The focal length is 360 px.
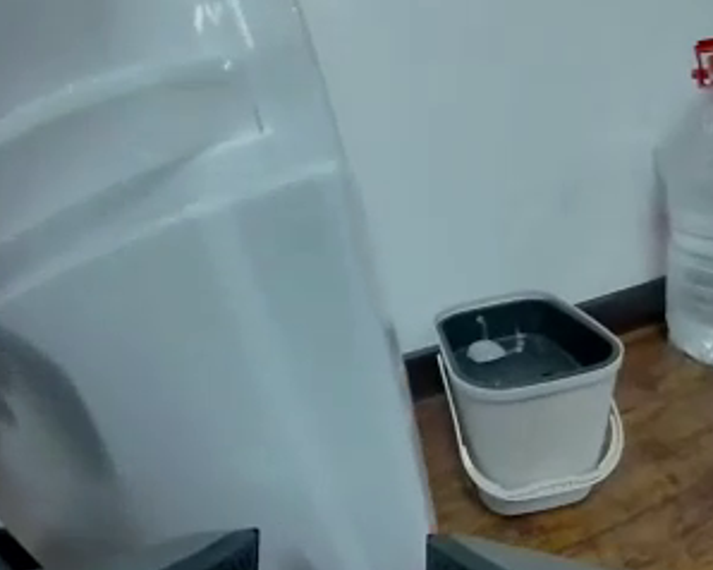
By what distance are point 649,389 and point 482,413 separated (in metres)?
0.36

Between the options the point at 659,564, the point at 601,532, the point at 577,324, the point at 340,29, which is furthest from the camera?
the point at 340,29

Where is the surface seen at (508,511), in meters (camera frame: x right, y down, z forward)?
(0.167, 0.237, 0.321)

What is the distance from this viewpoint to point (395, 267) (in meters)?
0.55

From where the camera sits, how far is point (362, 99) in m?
0.50

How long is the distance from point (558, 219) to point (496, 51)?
280 mm

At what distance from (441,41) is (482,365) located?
0.46 metres

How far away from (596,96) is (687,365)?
473 mm

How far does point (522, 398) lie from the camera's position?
29.7 cm

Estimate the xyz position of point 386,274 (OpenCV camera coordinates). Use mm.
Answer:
(45, -17, 552)

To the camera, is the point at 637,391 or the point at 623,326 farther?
the point at 623,326

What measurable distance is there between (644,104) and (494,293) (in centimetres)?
46.4

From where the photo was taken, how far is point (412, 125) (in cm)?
51.0

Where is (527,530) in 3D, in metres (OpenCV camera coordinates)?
(0.184, 0.250, 0.301)

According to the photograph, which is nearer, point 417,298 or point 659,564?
point 659,564

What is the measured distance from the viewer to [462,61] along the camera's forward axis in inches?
19.48

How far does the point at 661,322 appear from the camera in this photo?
2.021 ft

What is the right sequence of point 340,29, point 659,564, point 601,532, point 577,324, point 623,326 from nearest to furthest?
point 659,564
point 601,532
point 577,324
point 340,29
point 623,326

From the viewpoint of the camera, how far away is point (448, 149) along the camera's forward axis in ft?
1.72

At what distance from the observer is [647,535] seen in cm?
24.4

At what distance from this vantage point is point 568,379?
0.28 meters

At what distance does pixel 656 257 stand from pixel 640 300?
9.6 centimetres

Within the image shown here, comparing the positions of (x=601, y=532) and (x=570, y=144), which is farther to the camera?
(x=570, y=144)
